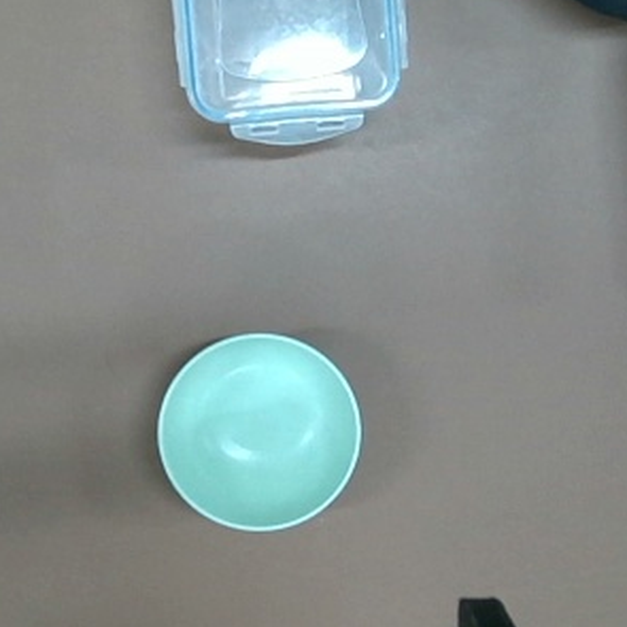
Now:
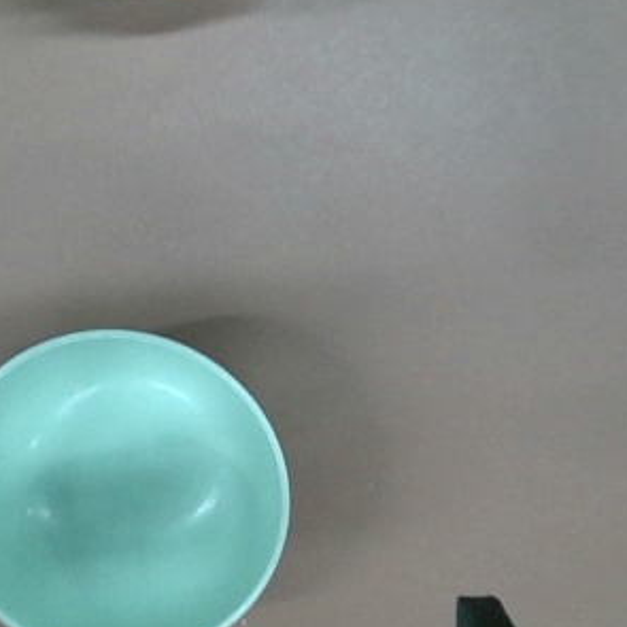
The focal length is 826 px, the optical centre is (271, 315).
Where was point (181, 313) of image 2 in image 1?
[291, 325]
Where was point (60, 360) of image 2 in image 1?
[223, 351]
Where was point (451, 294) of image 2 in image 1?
[454, 315]
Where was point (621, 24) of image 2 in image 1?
[555, 157]
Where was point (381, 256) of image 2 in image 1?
[412, 291]
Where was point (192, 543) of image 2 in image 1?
[294, 466]
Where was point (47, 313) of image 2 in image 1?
[209, 324]
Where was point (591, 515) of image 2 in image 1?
[539, 452]
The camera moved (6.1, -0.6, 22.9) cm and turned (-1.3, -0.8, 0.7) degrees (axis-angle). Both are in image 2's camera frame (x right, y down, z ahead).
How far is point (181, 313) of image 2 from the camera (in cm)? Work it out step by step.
Same point in image 1: (291, 325)
Lens distortion: small
Corrected for the turn = (291, 325) rotated by (1.3, 0.8, -0.7) degrees = (303, 306)
Parallax in x = 303 - 181 = 122 px
Pixels from centre = 303 - 271 = 32 px
Depth = (focal length * move right - pixels from centre * move ahead) / parallax = (826 * 6.1 - 32 * 22.9) / 122 = (5038.6 - 732.8) / 122 = 4305.8 / 122 = 35.3 cm
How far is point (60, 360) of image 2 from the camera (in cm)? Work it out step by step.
Same point in image 1: (223, 351)
Lens distortion: small
Corrected for the turn = (223, 351) rotated by (1.3, 0.8, -0.7) degrees = (235, 333)
Parallax in x = 235 - 60 = 175 px
Pixels from centre = 235 - 271 = -36 px
Depth = (focal length * move right - pixels from centre * move ahead) / parallax = (826 * 6.1 - (-36) * 22.9) / 175 = (5038.6 - (-824.4)) / 175 = 5863 / 175 = 33.5 cm
